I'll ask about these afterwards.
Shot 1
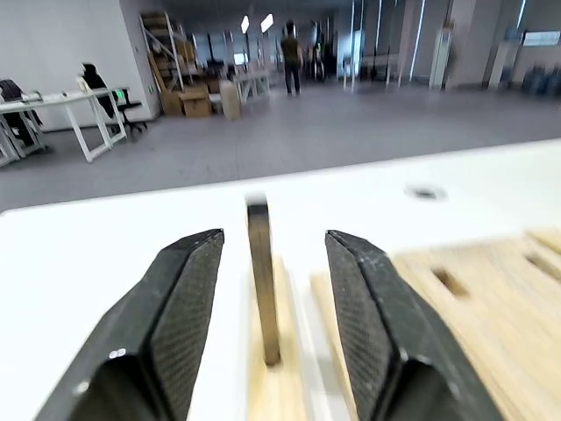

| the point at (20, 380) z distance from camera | 202 mm |
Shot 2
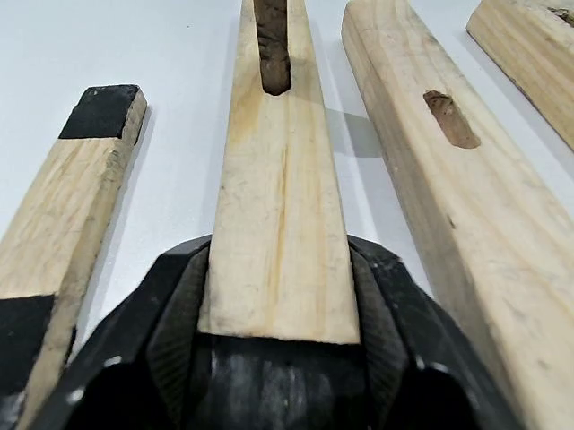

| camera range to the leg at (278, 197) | 89 mm |
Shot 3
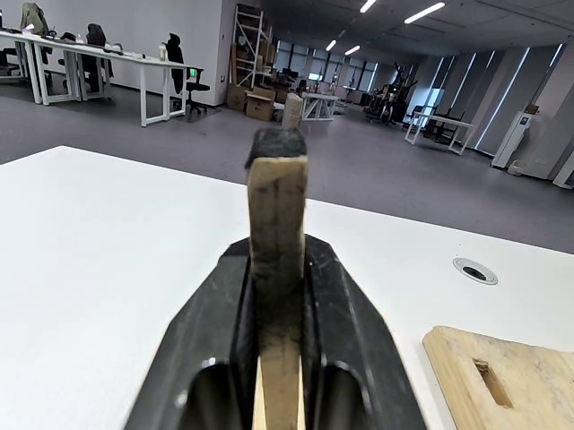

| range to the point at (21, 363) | 171 mm |
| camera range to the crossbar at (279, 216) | 60 mm |
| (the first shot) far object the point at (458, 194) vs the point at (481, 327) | the point at (458, 194) |
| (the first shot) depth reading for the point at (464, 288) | 214 mm |
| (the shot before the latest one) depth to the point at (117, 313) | 58 mm |
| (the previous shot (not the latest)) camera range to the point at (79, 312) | 85 mm |
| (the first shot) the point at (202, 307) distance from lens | 77 mm |
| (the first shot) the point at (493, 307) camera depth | 197 mm |
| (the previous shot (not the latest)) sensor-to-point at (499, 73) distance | 157 mm |
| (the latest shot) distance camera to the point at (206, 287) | 66 mm |
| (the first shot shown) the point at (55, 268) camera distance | 314 mm |
